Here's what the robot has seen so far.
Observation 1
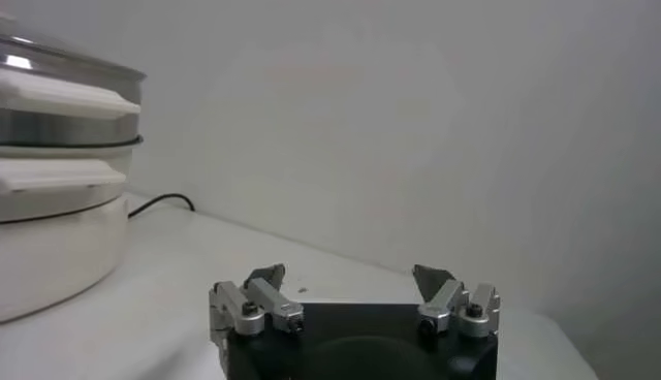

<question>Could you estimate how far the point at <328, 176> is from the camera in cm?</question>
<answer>56.1 centimetres</answer>
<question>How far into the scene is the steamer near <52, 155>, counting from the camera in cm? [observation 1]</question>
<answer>25.6 centimetres</answer>
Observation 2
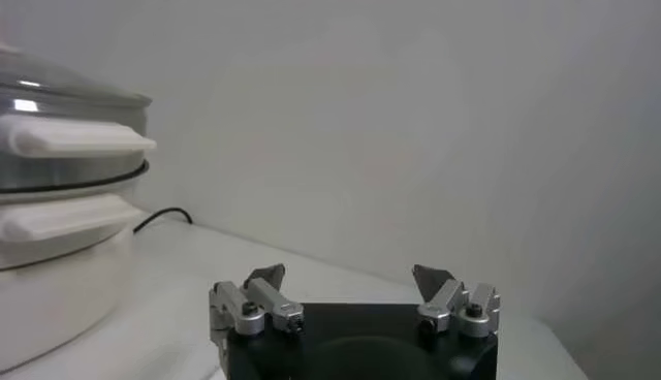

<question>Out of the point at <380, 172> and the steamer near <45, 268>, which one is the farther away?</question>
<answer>the point at <380, 172></answer>
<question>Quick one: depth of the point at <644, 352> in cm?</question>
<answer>50.1 centimetres</answer>
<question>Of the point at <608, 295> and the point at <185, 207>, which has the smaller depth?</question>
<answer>the point at <608, 295></answer>
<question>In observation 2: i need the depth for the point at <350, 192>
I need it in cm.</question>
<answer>55.9 centimetres</answer>
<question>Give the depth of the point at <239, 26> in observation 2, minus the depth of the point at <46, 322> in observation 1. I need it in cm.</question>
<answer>27.1 centimetres</answer>
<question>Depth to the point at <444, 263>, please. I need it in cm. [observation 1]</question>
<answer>53.2 centimetres</answer>
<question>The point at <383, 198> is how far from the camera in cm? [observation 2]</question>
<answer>54.8 centimetres</answer>
